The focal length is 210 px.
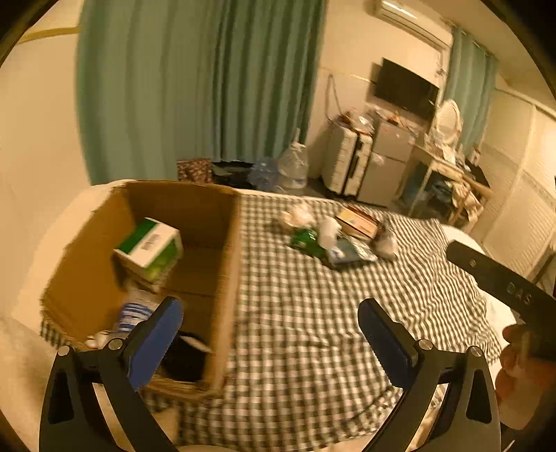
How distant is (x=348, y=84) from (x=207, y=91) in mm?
1266

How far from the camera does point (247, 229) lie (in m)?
0.470

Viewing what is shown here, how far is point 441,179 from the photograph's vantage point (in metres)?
1.461

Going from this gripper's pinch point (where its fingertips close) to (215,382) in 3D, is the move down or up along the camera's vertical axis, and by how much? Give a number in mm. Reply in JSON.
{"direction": "down", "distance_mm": 88}

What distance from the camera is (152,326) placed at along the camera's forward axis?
0.076 metres

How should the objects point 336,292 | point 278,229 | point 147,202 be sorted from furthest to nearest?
point 278,229
point 336,292
point 147,202

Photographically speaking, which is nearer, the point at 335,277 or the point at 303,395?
the point at 303,395

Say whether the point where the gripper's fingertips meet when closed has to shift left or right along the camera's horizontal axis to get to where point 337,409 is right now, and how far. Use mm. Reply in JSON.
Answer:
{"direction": "right", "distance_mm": 96}

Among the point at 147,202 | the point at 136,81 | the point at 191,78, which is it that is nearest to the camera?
the point at 147,202

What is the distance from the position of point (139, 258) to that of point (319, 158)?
6.603 ft

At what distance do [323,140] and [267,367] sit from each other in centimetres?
202.4

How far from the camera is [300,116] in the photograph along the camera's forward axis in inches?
69.95

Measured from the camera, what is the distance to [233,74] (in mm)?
1513

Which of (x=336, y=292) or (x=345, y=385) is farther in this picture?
(x=336, y=292)

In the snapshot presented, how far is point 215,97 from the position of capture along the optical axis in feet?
5.288

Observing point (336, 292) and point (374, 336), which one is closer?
point (374, 336)

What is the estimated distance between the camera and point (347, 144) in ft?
4.921

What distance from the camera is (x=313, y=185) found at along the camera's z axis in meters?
1.955

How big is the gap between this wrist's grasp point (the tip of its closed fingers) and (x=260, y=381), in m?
0.204

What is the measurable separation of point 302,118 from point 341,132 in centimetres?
48.0

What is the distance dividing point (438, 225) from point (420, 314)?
16.44 inches

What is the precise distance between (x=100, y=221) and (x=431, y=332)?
2.064 ft

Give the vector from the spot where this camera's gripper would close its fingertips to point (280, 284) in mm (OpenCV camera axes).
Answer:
(20, 48, 247)

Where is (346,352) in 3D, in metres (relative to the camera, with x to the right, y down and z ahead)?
(0.123, 0.182, 0.292)

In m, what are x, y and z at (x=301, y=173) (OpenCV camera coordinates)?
(0.245, -0.495, 1.582)

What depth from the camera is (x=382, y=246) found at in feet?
1.401

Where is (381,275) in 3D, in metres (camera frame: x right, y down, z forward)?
(0.243, 0.081, 0.415)
